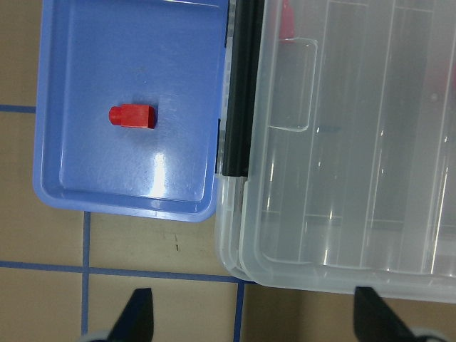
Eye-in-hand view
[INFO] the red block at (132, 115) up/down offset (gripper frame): Up 10 cm.
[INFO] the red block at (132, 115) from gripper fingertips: 36 cm.
